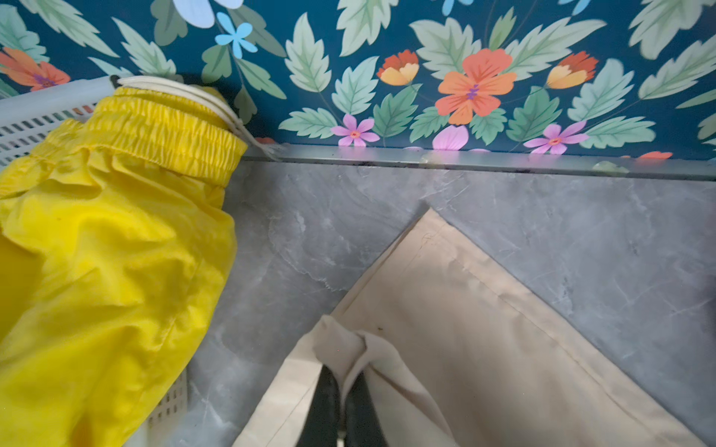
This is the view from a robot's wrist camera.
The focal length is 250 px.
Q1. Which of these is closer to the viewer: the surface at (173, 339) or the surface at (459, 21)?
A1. The surface at (173, 339).

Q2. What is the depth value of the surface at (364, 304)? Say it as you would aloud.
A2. Twenty-seven centimetres.

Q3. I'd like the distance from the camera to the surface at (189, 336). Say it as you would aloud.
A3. Eighteen centimetres.

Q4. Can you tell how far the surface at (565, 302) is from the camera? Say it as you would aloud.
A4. Twenty-five centimetres.

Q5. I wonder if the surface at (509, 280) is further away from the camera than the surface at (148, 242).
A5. Yep.

